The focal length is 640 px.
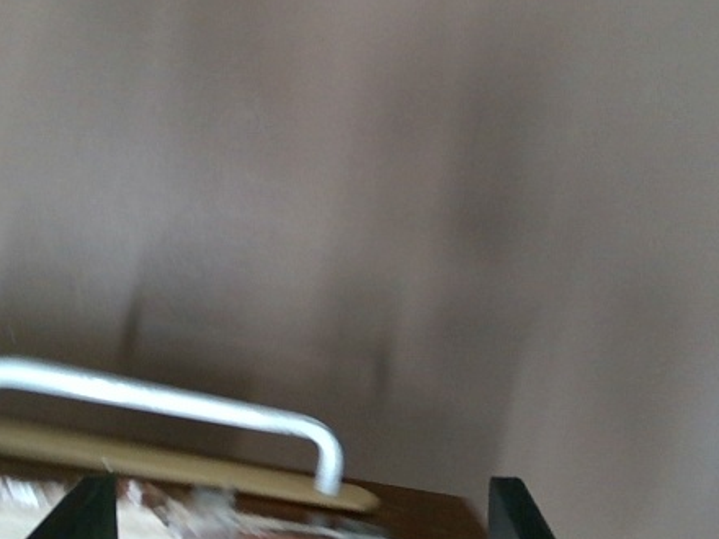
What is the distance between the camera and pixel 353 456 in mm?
436

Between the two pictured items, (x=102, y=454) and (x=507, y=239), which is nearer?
(x=102, y=454)

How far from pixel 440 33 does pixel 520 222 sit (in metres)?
0.14

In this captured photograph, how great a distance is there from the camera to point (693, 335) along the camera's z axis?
1.511 feet

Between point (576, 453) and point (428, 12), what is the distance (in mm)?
324

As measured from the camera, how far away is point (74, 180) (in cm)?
40.2

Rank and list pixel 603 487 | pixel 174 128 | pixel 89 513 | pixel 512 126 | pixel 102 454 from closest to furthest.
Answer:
pixel 89 513, pixel 102 454, pixel 174 128, pixel 512 126, pixel 603 487

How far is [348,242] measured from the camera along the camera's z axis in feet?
1.40

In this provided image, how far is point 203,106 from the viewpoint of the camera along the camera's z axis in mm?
407

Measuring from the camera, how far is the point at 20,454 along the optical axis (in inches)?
11.75

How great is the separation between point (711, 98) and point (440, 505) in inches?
13.33

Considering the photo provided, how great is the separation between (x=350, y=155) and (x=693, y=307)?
0.883 ft

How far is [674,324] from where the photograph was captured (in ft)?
1.50

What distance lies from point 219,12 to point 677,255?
35.7cm

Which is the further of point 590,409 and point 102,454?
point 590,409

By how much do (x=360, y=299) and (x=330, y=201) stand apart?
0.226 feet

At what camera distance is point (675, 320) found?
458 millimetres

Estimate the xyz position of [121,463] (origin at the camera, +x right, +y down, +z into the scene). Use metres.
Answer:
(-0.112, 0.091, 0.296)

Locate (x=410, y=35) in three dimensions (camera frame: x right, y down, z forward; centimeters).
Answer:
(3.4, -15.7, 41.9)

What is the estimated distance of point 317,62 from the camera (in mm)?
414

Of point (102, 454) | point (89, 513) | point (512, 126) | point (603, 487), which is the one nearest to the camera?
point (89, 513)

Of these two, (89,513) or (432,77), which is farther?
(432,77)

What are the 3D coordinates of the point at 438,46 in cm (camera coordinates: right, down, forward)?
(5.3, -15.0, 42.2)
